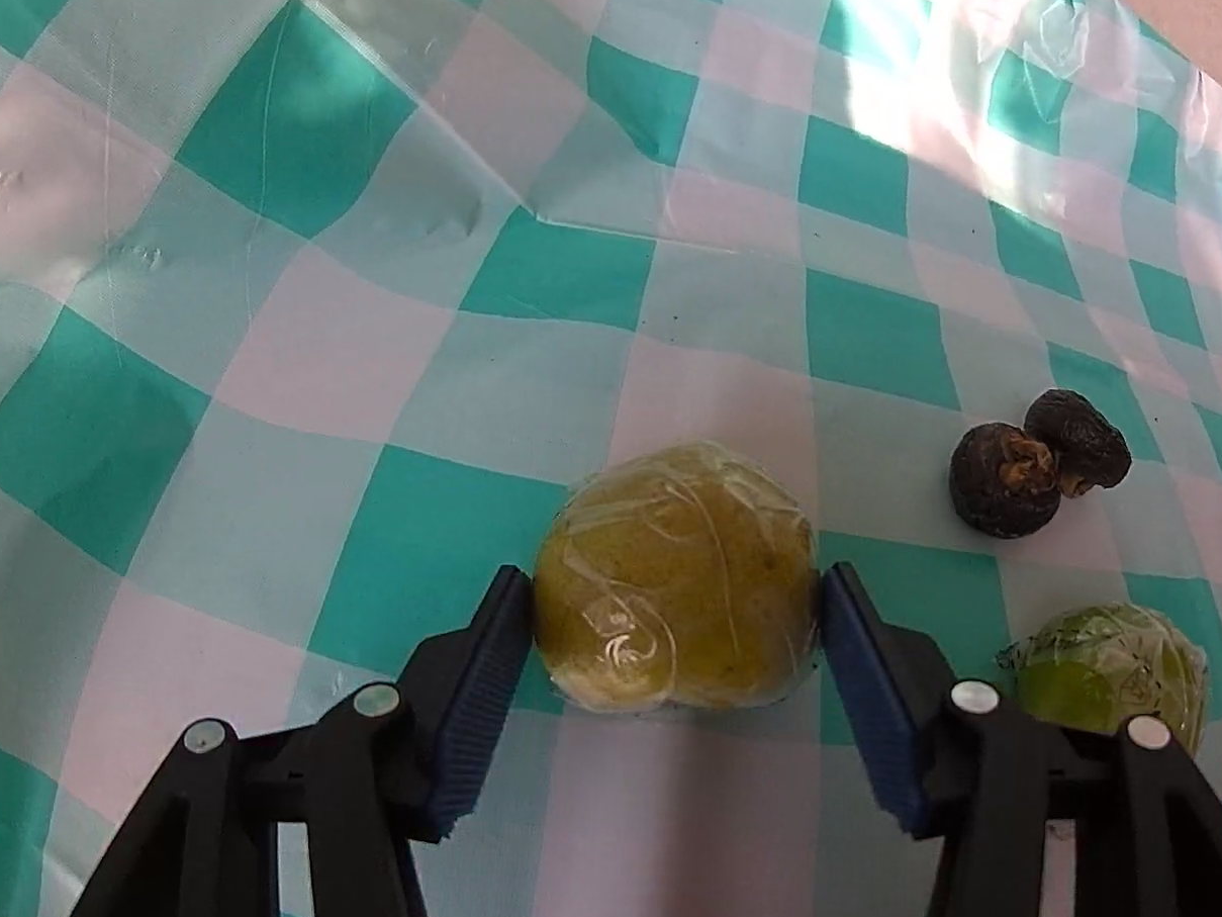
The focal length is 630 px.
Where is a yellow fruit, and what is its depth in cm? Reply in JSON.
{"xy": [678, 569], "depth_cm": 10.4}
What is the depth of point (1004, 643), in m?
0.143
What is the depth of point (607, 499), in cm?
11.7
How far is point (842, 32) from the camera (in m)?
0.287
